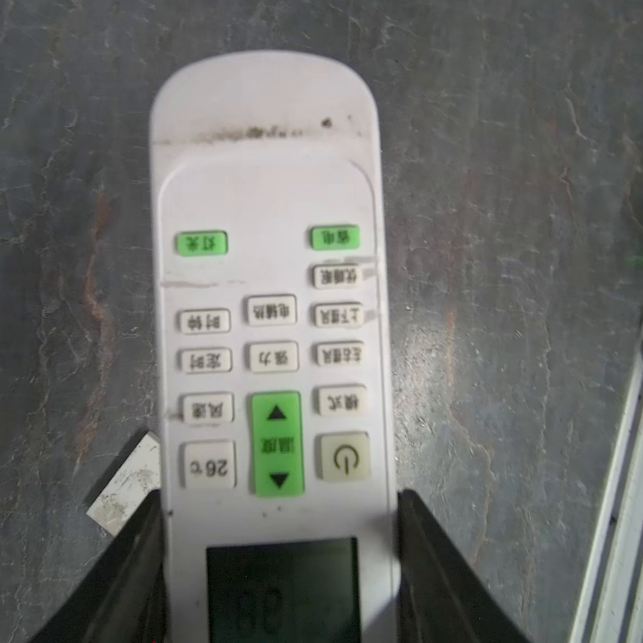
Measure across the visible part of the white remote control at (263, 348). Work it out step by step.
True size ≈ 5.3 cm
Opposite edges: (157, 353), (388, 344)
Size in the image = √((388 - 157)² + (353 - 344)²) = 231 px
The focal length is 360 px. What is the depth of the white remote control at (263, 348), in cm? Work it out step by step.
Depth = focal length × true size / size in the image = 360 × 5.3 / 231 = 8.3 cm
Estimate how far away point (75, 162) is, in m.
0.254
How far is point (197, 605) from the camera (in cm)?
8.0
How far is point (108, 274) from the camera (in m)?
0.249
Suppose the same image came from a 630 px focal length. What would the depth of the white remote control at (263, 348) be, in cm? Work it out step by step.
Depth = focal length × true size / size in the image = 630 × 5.3 / 231 = 14.5 cm
